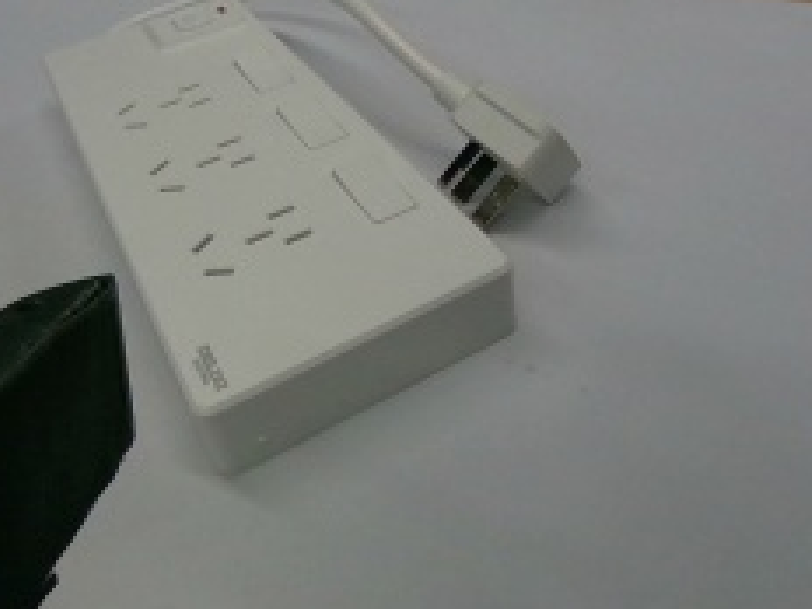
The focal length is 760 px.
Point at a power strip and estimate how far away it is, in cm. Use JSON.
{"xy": [323, 278], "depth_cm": 19.6}
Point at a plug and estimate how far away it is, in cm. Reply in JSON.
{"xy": [519, 155], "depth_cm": 22.0}
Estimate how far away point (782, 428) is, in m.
0.179
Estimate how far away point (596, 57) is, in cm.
31.5
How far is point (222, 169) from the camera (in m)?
0.235
